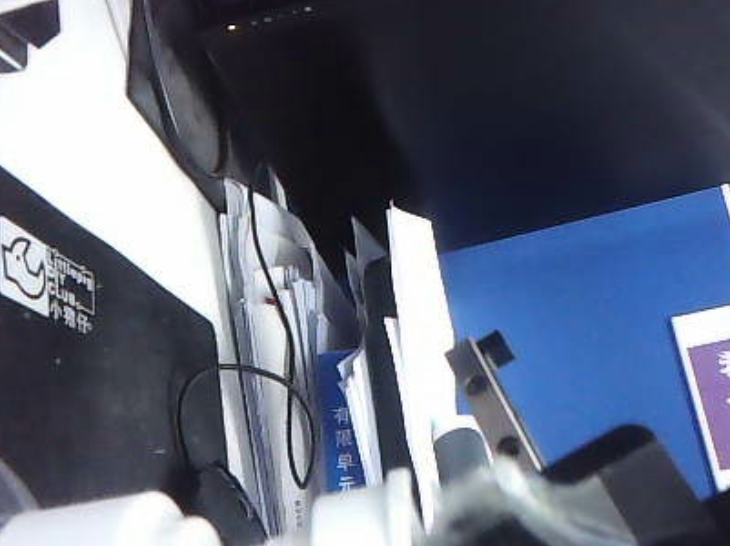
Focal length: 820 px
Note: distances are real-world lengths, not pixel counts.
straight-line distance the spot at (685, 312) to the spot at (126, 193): 54 cm
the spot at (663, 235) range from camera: 79 cm
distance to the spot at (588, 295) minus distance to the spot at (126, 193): 32 cm
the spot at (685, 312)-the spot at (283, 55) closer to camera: the spot at (283, 55)
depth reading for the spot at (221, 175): 62 cm
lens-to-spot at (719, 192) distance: 80 cm
